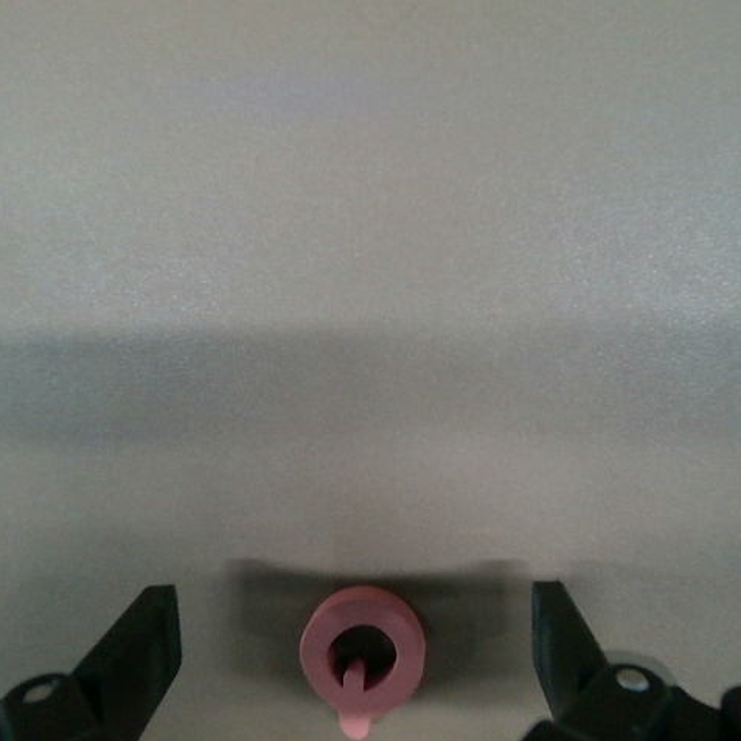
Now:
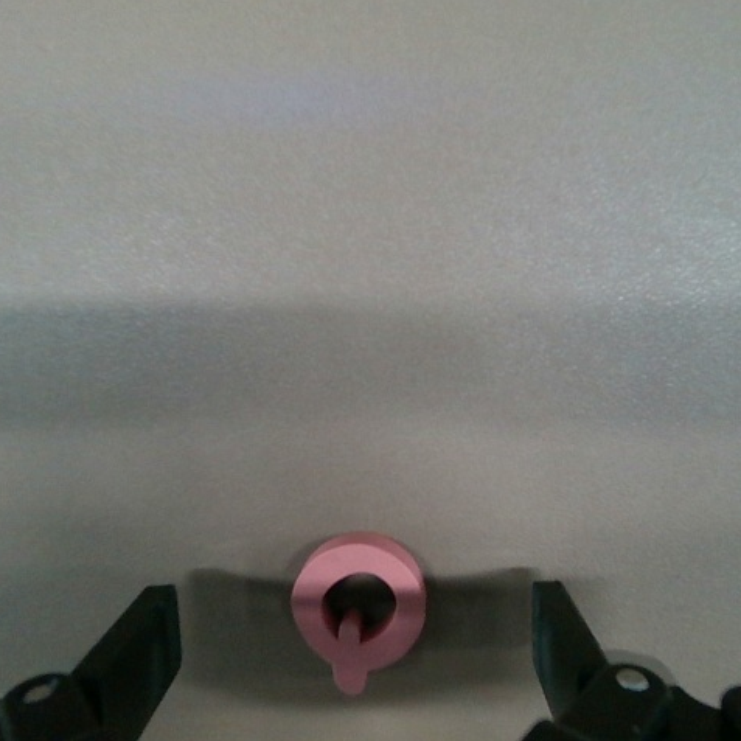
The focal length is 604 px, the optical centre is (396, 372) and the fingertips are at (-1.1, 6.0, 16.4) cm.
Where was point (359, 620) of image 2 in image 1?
[363, 668]
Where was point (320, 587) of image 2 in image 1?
[326, 637]
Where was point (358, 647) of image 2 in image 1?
[362, 694]
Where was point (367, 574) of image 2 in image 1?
[369, 626]
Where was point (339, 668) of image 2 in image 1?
[344, 714]
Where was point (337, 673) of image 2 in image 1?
[342, 719]
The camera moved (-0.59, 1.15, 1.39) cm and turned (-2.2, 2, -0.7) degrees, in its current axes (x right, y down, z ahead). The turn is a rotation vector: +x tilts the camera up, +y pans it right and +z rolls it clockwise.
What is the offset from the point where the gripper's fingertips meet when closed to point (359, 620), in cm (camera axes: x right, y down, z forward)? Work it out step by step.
In image 1: (363, 668)
Lens distortion: small, but there's too little parallax to triangulate reliably
Depth by eye ≈ 14.9 cm
Right of the camera = (x − centre x) × depth ÷ focal length = (359 − 396) × 14.9 ÷ 604 = -0.9 cm
Down from the camera = (y − centre y) × depth ÷ focal length = (620 − 372) × 14.9 ÷ 604 = 6.1 cm
Offset = (right, down, depth) − fingertips = (-0.9, 6.1, 14.9) − (-1.1, 6.0, 16.4) = (0.2, 0.1, -1.5) cm
If I closed now, would that point be between the fingertips? yes
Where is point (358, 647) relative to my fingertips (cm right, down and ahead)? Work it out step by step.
In image 1: (362, 694)
Lens distortion: small
Corrected for the turn = (362, 694) rotated by (2.2, -2, 0.7) degrees = (338, 665)
Parallax in x = 338 − 358 = -20 px
Pixels from centre = 338 − 396 = -58 px
Depth = (focal length × move right − pixels from centre × move ahead) ÷ parallax = (604 × (-0.59) − (-58) × 1.39) ÷ (-20) = (-356.36 − (-80.62)) ÷ (-20) = -275.74 ÷ (-20) = 13.8 cm
Right of the camera = (x − centre x) × depth ÷ focal length = (358 − 396) × 13.8 ÷ 604 = -0.9 cm
Down from the camera = (y − centre y) × depth ÷ focal length = (647 − 372) × 13.8 ÷ 604 = 6.3 cm
Offset = (right, down, depth) − fingertips = (-0.9, 6.3, 13.8) − (-1.1, 6.0, 16.4) = (0.2, 0.3, -2.6) cm
If I closed now, would that point be between the fingertips? maybe
